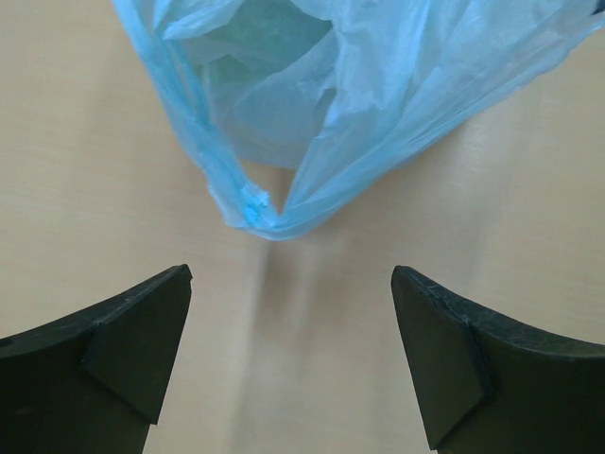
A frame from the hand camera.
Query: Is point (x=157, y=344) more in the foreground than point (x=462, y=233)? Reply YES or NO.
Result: YES
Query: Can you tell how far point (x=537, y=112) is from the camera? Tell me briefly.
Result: Somewhere near 253 millimetres.
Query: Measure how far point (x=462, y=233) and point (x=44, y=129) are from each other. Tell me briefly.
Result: About 327 millimetres, straight-line.
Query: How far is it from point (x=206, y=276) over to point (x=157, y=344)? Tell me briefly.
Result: 155 millimetres
